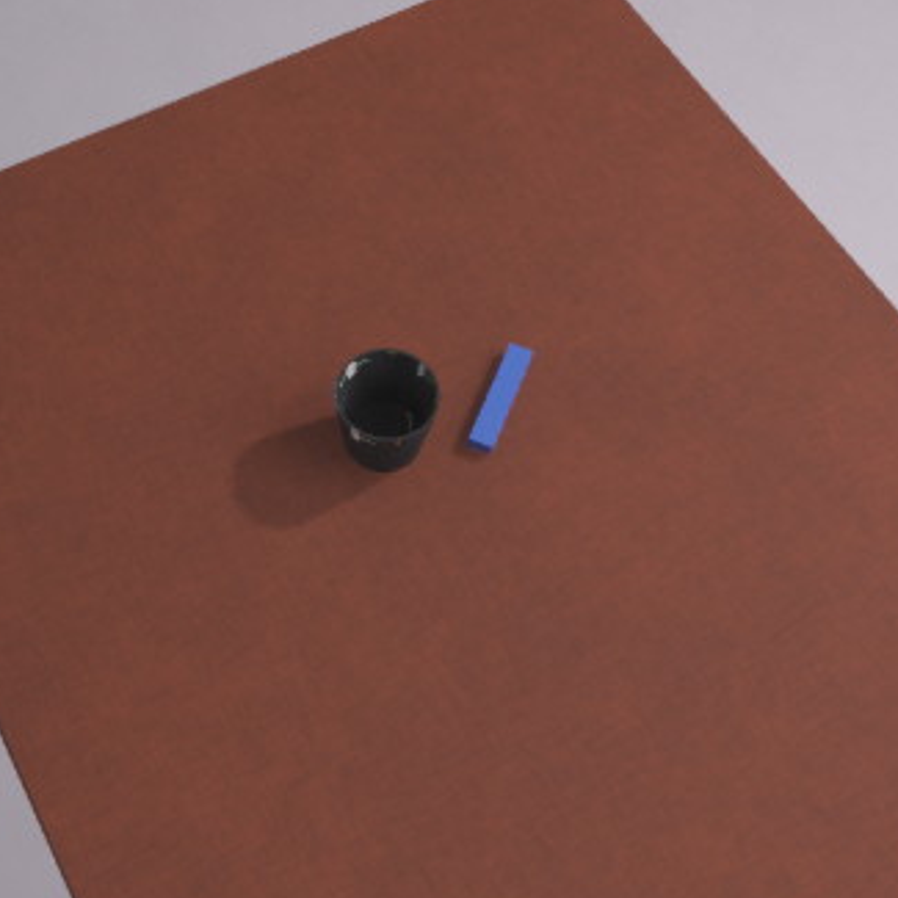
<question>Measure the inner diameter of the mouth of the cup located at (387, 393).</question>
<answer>1.9 in</answer>
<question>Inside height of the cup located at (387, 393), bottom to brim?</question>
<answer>1.7 in</answer>
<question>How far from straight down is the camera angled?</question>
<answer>27 degrees</answer>
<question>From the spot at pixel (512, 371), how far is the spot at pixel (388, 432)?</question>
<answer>2.9 in</answer>
